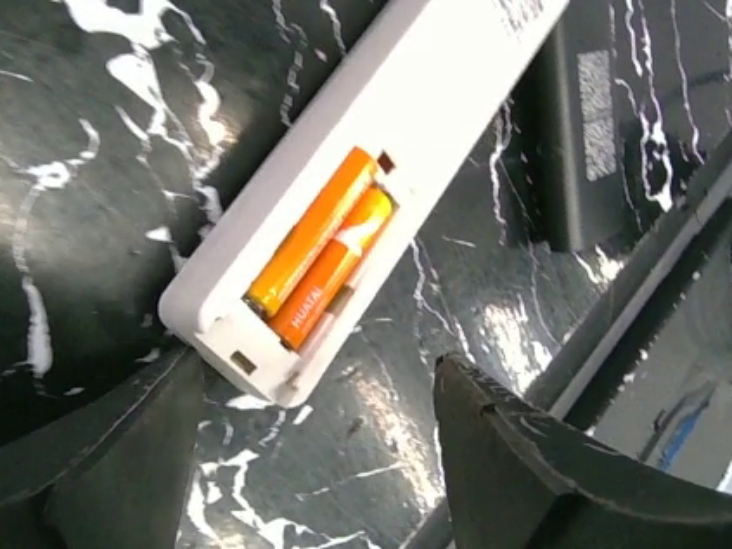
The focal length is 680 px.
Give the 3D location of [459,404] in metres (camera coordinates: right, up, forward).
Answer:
(0.017, -0.023, 0.123)

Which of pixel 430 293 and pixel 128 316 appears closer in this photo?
pixel 128 316

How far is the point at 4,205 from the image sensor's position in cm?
12.1

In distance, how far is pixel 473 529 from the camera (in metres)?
0.111

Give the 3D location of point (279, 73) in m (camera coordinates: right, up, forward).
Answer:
(-0.021, 0.048, 0.160)

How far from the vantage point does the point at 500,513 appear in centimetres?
9.5

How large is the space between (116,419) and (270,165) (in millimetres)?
73

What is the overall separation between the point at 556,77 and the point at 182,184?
0.129 metres

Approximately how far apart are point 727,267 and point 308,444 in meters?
0.266

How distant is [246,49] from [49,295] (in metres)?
0.070

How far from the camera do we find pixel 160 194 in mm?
142

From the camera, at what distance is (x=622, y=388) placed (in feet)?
0.951

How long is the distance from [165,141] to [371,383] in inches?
3.50

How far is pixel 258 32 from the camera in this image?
0.508ft

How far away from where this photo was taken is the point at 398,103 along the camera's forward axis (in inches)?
6.25

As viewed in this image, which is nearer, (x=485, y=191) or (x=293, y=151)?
(x=293, y=151)

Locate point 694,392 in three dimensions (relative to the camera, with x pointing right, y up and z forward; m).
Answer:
(0.159, -0.057, 0.336)

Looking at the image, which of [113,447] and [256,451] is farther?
[256,451]

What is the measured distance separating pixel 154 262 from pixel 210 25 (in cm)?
5.3

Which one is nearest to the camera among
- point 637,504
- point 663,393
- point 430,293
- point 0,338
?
point 637,504

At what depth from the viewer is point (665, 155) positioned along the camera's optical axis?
29.7 centimetres

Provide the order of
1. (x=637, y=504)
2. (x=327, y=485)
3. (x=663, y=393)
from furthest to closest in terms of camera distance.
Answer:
(x=663, y=393)
(x=327, y=485)
(x=637, y=504)

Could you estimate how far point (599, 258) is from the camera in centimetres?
27.0
